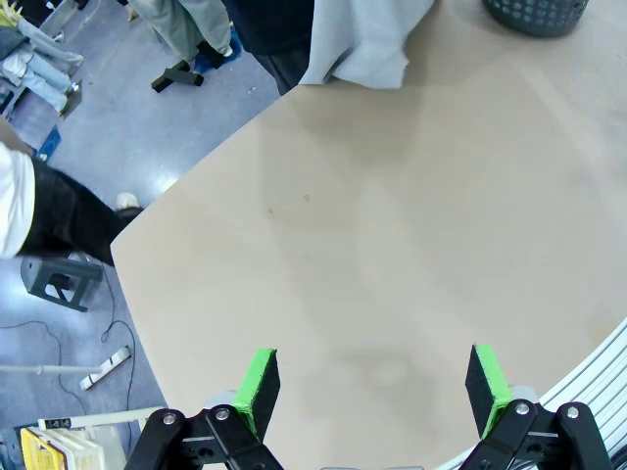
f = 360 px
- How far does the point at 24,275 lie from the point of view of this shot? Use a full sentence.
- The point at 24,275 is at a depth of 152.3 cm.
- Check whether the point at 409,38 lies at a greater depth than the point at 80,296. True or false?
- False.
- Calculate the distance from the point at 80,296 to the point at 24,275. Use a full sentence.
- A straight line from the point at 80,296 to the point at 24,275 would be 40.5 cm long.
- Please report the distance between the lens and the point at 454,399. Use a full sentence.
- From the look of it, the point at 454,399 is 37.8 cm from the camera.
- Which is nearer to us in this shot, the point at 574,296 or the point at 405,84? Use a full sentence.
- Weighing the point at 574,296 against the point at 405,84 for camera distance, the nearer is the point at 574,296.
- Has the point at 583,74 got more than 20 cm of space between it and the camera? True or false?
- True.
